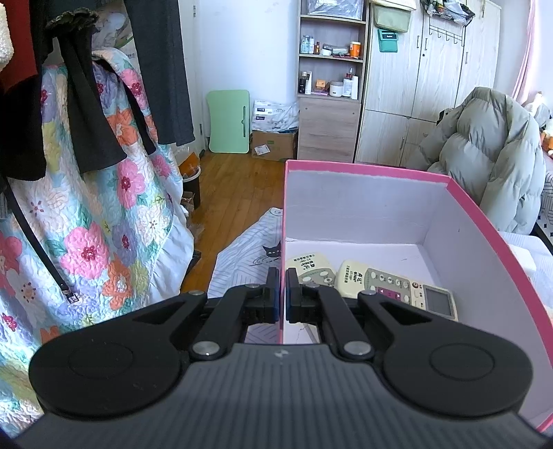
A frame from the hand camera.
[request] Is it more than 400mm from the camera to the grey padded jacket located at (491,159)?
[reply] yes
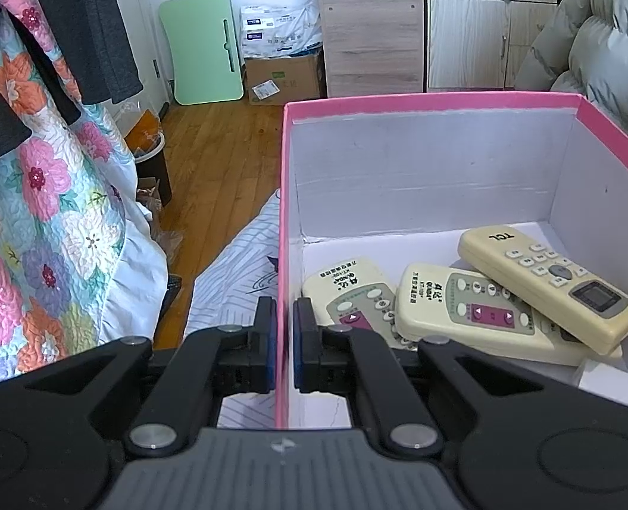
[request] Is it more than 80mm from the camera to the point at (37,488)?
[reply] no
